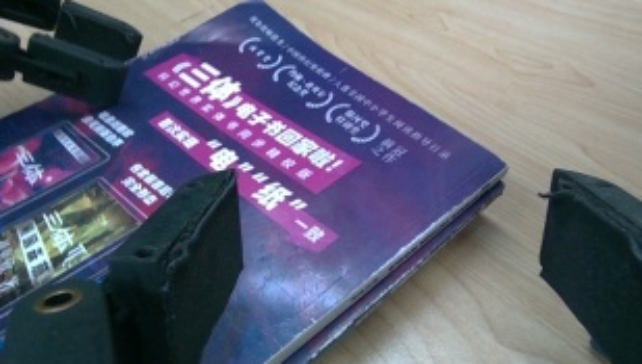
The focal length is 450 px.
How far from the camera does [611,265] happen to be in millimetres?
70

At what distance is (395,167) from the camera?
0.178 m

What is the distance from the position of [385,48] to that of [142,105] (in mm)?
144

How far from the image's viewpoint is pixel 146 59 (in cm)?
24.8

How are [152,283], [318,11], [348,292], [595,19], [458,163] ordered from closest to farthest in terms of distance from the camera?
1. [152,283]
2. [348,292]
3. [458,163]
4. [595,19]
5. [318,11]

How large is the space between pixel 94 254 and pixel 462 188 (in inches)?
5.47

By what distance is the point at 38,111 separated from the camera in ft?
0.762

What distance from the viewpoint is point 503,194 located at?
7.63 inches

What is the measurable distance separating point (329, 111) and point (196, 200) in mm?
122

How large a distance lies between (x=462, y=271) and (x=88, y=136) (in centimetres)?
17.7

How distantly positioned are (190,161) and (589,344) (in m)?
0.167

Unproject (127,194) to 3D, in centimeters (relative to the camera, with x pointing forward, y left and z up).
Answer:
(19.0, 7.8, -0.5)

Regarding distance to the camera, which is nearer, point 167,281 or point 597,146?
point 167,281

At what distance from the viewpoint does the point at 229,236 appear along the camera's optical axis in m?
0.096

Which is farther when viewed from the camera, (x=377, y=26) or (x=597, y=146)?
(x=377, y=26)

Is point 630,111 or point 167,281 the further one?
point 630,111

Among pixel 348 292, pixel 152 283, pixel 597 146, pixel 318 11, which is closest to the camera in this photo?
pixel 152 283

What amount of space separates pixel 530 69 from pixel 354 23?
0.390 ft

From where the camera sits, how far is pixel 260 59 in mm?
235

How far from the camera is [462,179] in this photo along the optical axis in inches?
6.67

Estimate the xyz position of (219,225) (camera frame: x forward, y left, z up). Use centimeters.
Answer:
(9.0, 2.0, -0.8)

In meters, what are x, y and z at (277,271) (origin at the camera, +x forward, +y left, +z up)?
(0.157, 0.015, -0.030)

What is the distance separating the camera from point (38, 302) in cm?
6.5
